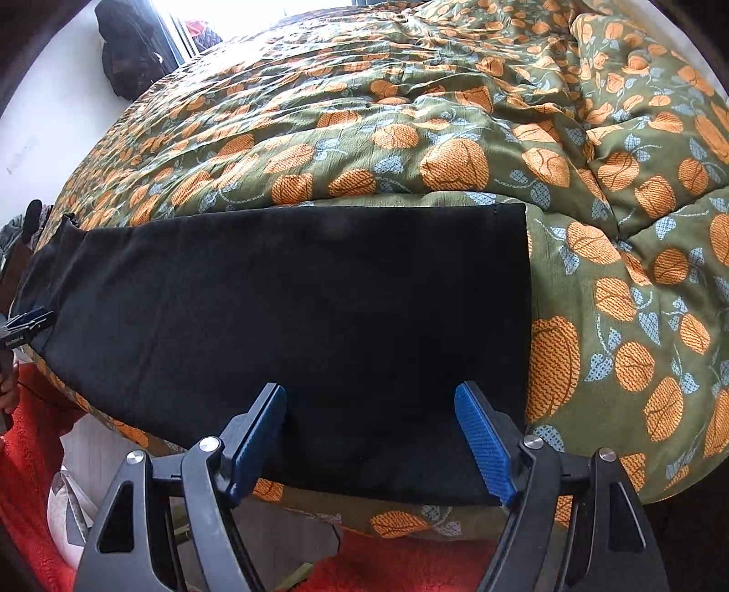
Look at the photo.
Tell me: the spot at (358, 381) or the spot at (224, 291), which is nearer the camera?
The spot at (358, 381)
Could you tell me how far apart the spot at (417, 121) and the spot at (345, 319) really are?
Approx. 195 millimeters
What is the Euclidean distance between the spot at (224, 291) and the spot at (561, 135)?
Approx. 300 millimeters
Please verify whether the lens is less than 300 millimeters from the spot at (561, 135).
Yes
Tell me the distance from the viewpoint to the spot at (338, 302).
Approx. 128 millimeters
